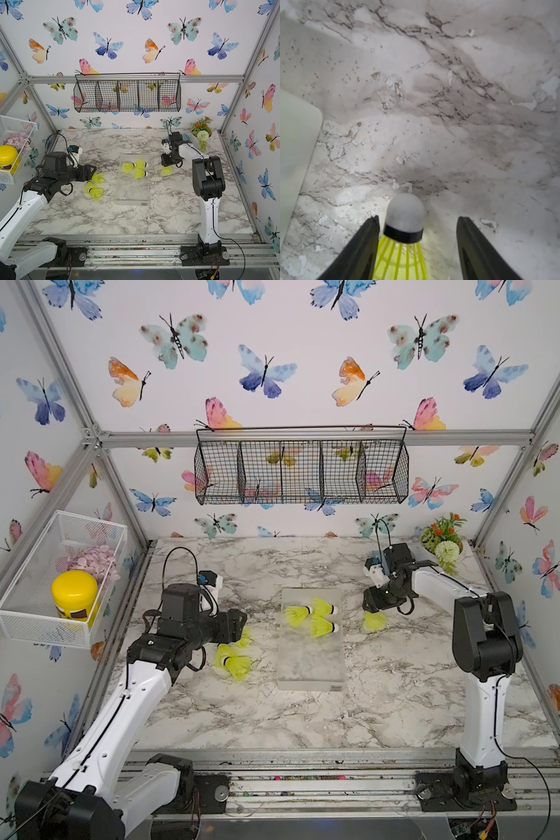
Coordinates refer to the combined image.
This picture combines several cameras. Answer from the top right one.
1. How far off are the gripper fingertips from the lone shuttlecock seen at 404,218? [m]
0.009 metres
